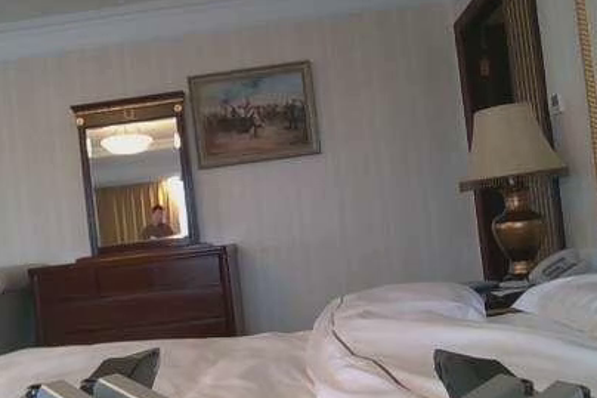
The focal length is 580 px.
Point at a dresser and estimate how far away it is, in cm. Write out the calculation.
Pixel: (157, 293)
Opposite edges: (34, 301), (238, 288)
Span in pixels = √((238 - 34)² + (301 - 288)²) = 204 px
True span ≈ 113.6 cm
Depth = focal length · true span / span in pixels = 580 · 113.6 / 204 = 323.0 cm
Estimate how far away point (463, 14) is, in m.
3.23
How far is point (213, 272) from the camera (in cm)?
313.5
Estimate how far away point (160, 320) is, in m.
3.14
